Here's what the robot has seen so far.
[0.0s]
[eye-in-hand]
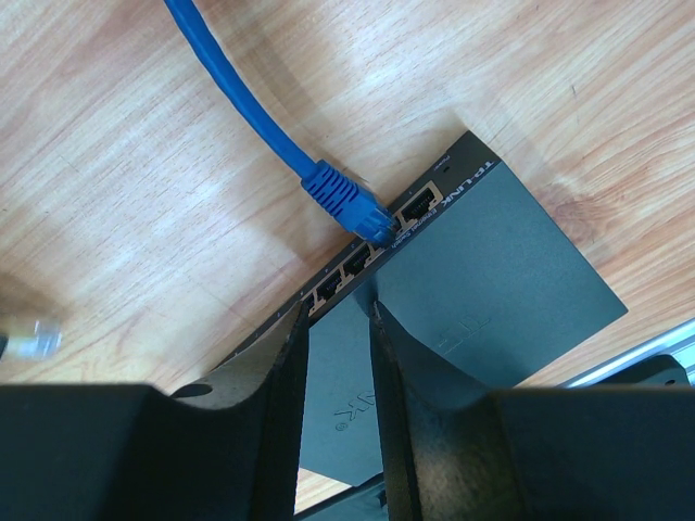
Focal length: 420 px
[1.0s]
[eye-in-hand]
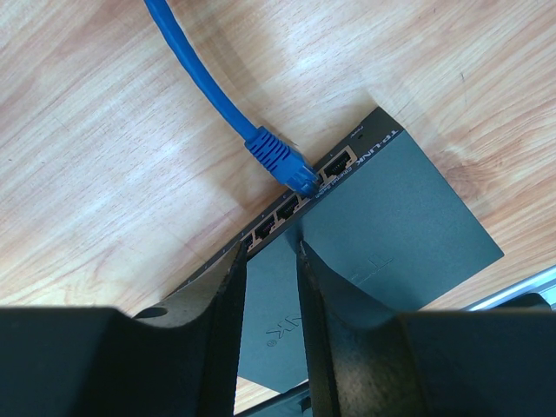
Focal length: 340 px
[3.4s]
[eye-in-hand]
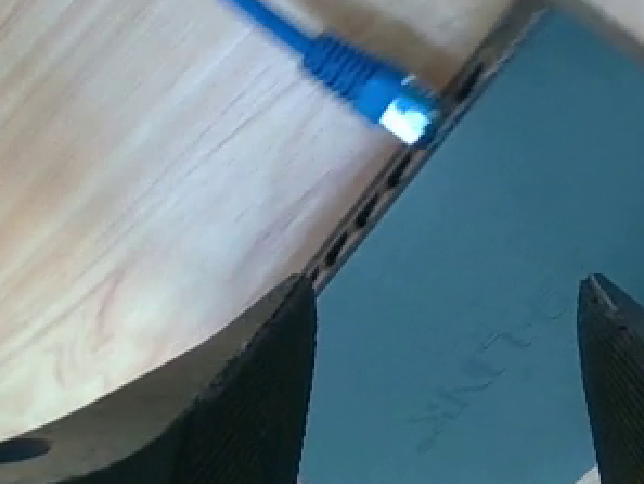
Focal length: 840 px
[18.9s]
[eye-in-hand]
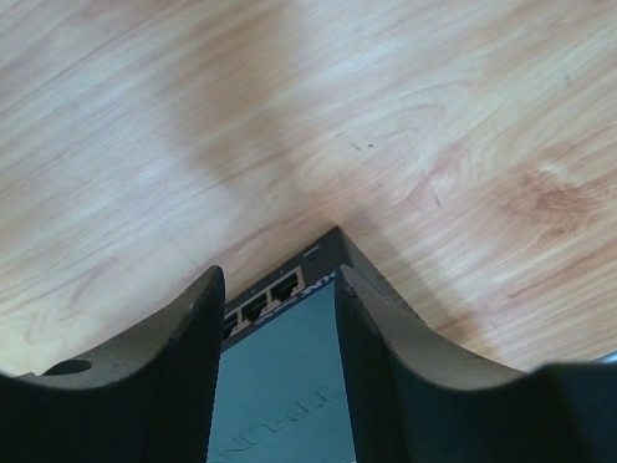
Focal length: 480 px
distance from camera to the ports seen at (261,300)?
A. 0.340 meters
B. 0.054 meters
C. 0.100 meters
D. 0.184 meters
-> D
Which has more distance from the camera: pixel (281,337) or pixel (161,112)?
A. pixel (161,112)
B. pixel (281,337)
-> B
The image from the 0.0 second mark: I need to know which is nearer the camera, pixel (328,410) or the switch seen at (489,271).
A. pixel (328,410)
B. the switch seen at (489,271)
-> B
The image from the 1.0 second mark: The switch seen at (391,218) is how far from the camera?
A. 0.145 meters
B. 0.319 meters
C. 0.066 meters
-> A
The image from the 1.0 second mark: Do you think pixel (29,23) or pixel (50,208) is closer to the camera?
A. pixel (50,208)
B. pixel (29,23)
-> B
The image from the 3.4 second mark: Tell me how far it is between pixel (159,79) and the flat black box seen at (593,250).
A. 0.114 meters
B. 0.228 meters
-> A
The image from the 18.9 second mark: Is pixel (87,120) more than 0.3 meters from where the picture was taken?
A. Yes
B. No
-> B
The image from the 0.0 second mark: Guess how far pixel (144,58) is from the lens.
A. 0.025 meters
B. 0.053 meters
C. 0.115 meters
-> C
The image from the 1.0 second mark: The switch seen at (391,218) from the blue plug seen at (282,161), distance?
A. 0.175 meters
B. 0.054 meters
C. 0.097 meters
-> B
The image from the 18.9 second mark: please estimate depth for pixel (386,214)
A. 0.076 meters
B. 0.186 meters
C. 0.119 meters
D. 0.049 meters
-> B
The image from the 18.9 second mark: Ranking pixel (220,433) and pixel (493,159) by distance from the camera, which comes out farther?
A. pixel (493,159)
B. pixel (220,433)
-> B
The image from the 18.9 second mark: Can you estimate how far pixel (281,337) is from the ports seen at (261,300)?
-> 0.016 meters
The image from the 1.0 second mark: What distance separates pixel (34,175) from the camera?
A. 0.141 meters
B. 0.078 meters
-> A
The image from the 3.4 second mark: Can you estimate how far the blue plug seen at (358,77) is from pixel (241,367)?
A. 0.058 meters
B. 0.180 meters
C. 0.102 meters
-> C
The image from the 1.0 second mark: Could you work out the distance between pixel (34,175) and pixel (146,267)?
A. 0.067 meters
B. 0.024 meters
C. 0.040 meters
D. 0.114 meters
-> A
